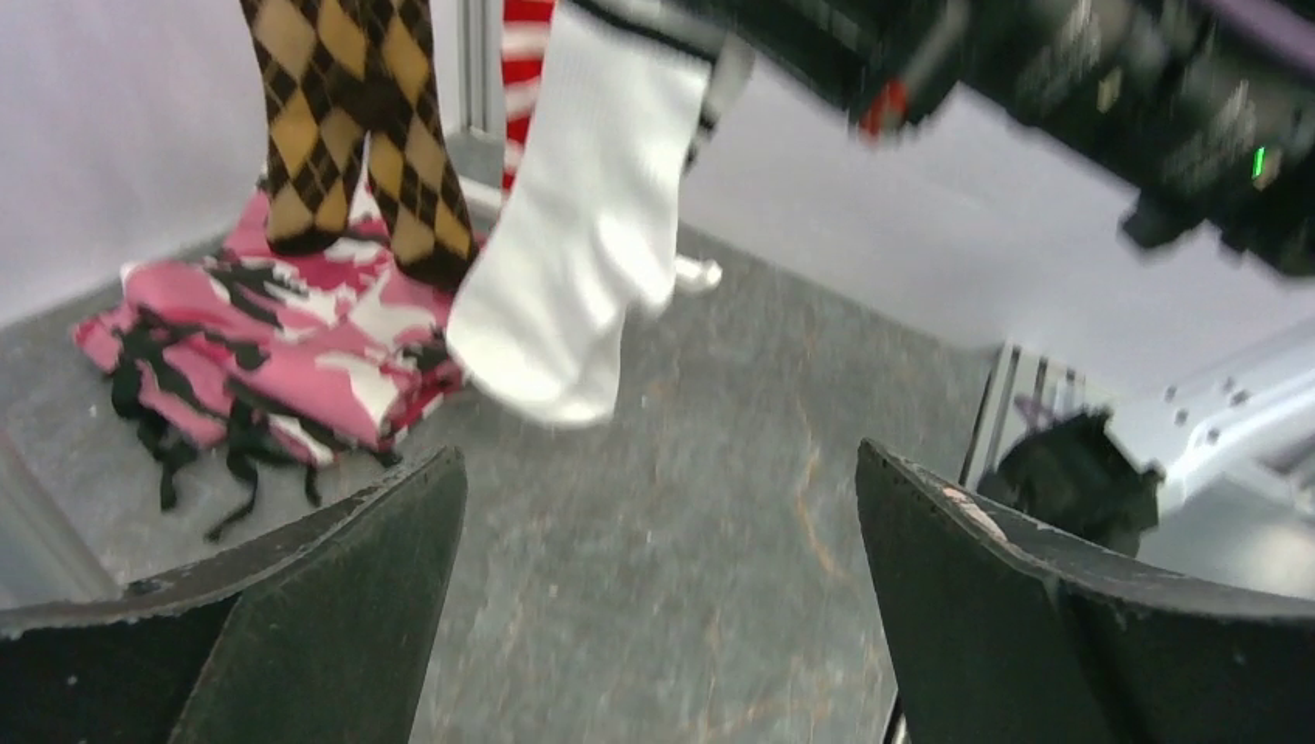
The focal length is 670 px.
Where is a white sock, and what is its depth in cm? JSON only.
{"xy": [577, 256], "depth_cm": 32.8}
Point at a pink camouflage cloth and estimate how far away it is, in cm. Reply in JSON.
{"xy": [272, 355], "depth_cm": 47.5}
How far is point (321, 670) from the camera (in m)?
0.086
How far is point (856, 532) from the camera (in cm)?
52.0
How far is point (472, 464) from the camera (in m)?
0.502
